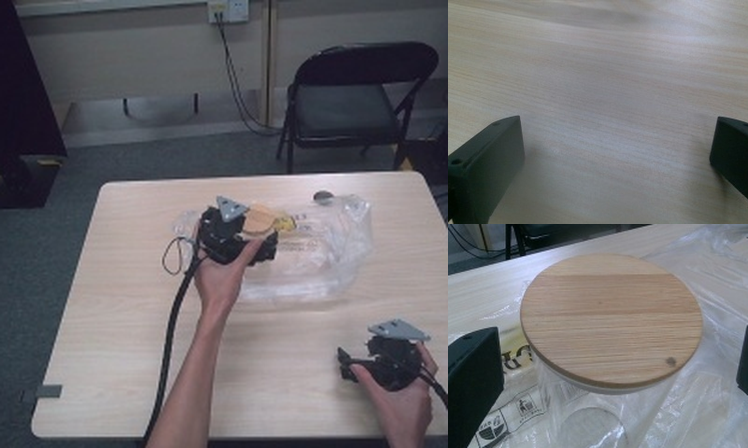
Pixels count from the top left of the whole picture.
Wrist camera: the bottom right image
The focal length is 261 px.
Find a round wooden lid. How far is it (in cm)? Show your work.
Position in the image: (611, 320)
Edges: (521, 321), (701, 321)
Size in pixels = 701 - 521 = 180 px
Actual size ≈ 6.5 cm
Depth = focal length * actual size / size in pixels = 261 * 6.5 / 180 = 9.4 cm
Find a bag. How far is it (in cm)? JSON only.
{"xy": [510, 406], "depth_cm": 22.7}
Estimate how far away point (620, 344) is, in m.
0.086
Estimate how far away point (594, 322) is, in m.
0.092
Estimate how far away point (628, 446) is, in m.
0.210
